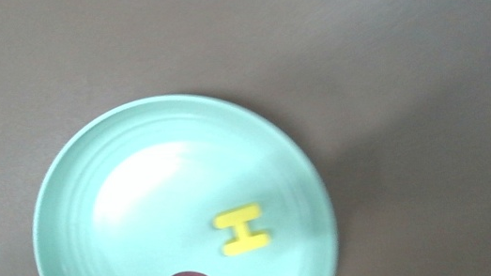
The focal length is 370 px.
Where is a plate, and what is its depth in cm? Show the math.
Location: (175, 185)
Edges: (38, 198), (335, 228)
Size in the image = √((335 − 38)² + (228 − 198)²) = 299 px
True size ≈ 19.4 cm
Distance from the camera = focal length × true size ÷ size in the image = 370 × 19.4 ÷ 299 = 24.0 cm
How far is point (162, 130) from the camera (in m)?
0.246
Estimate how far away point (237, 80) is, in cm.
24.6
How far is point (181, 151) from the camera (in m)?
0.250
